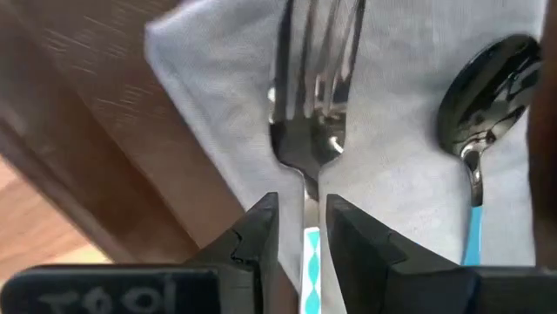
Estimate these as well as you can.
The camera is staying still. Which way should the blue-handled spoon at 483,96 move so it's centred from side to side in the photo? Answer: left
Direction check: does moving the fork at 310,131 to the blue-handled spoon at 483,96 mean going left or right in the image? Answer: right
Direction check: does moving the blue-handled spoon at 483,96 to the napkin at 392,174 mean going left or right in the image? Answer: left
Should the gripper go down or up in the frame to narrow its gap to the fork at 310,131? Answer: up
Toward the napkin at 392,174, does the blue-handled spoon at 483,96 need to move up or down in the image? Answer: down
